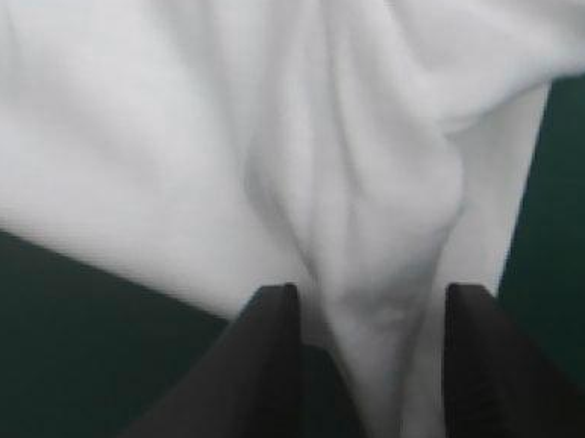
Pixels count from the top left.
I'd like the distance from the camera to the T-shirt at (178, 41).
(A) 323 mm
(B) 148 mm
B

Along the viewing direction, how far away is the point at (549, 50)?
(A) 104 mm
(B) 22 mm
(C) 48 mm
A

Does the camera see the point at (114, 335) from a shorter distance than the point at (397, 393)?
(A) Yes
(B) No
B

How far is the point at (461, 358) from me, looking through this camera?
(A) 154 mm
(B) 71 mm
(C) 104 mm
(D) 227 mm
C

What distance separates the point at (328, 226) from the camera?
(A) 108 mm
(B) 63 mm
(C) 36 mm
A

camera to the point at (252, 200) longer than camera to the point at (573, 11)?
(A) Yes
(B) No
A

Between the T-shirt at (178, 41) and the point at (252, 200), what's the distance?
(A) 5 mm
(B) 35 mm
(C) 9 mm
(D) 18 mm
B

